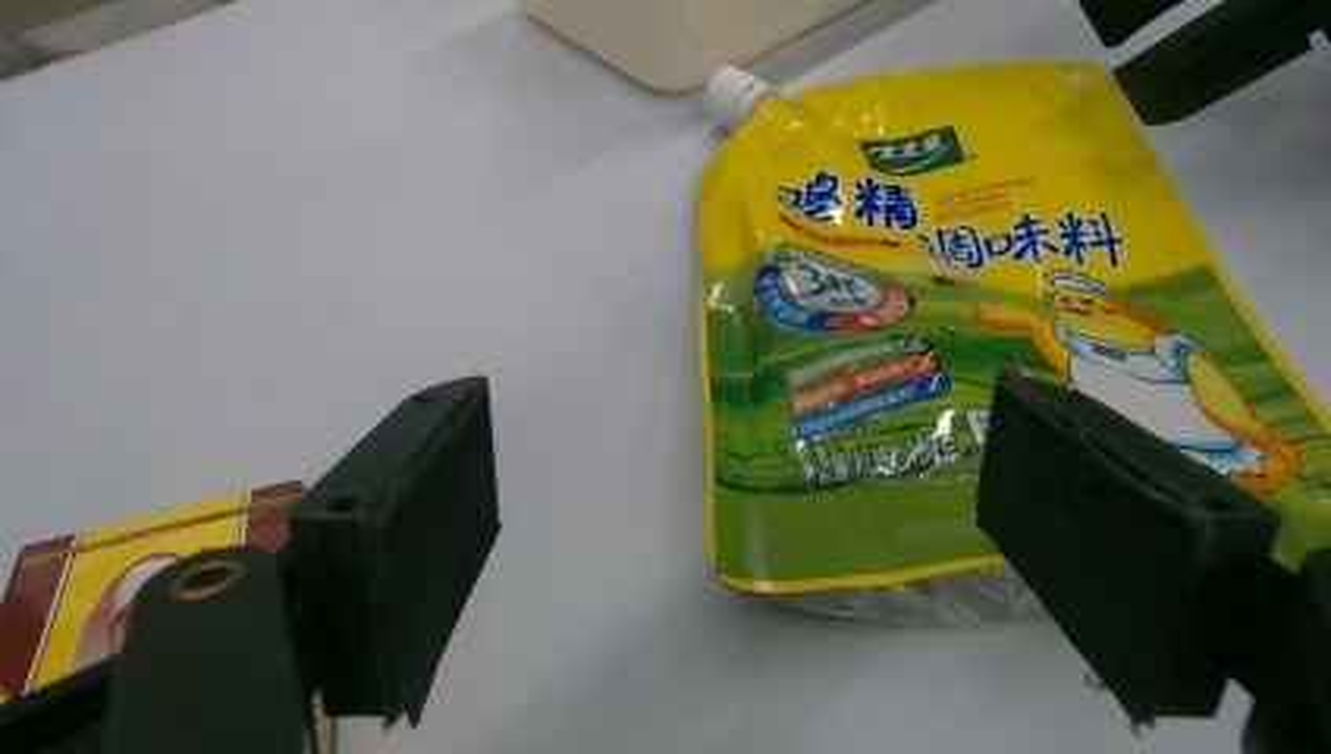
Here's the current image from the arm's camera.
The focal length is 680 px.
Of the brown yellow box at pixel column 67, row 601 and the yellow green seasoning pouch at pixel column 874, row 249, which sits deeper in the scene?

The yellow green seasoning pouch is further.

